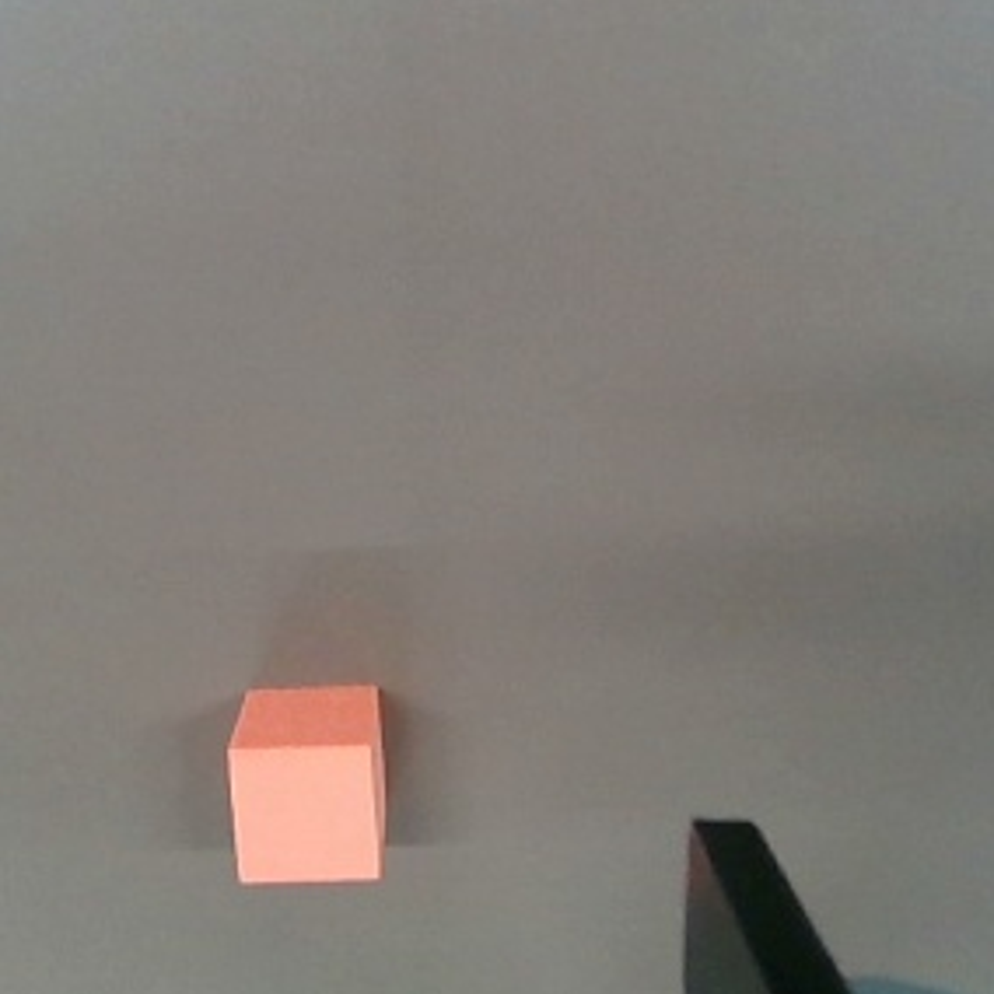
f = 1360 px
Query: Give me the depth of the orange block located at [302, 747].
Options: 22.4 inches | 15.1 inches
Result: 22.4 inches
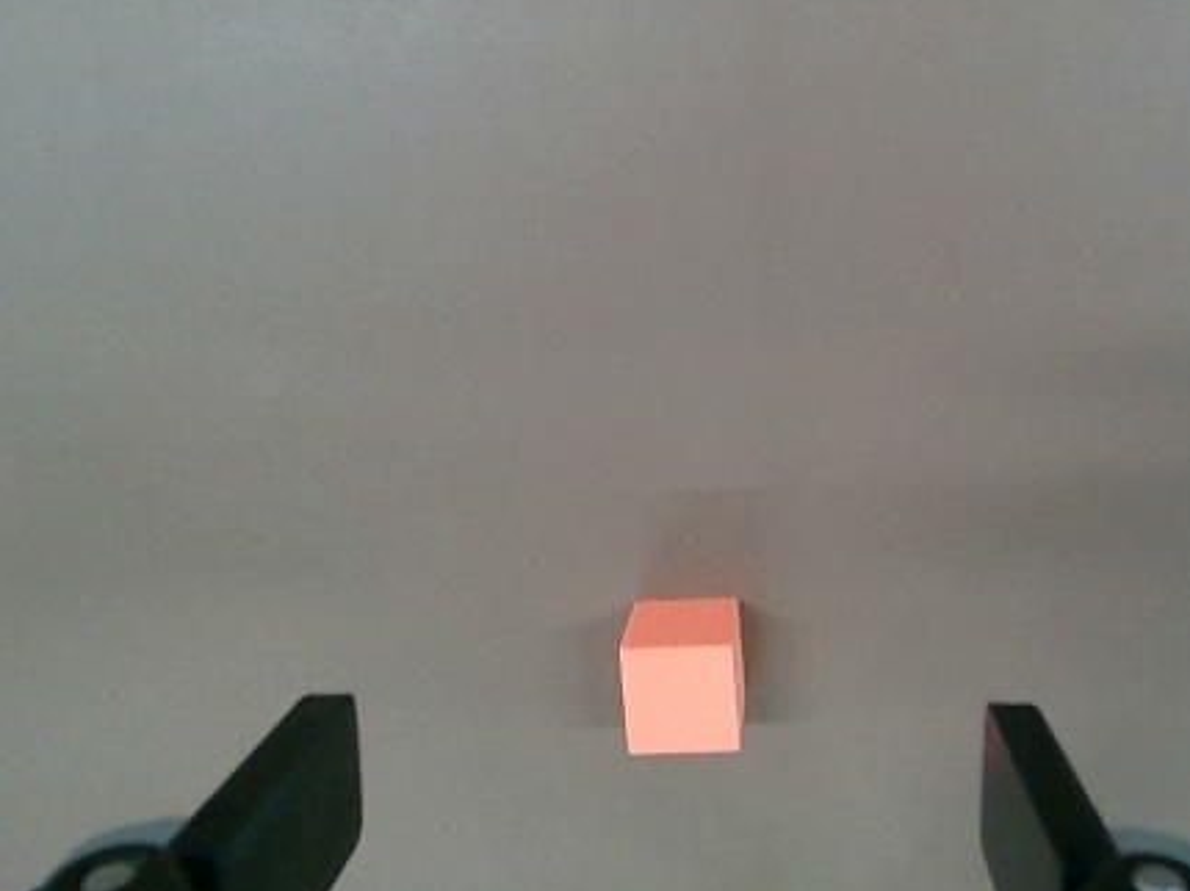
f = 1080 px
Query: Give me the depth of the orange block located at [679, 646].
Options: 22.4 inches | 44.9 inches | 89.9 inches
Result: 22.4 inches
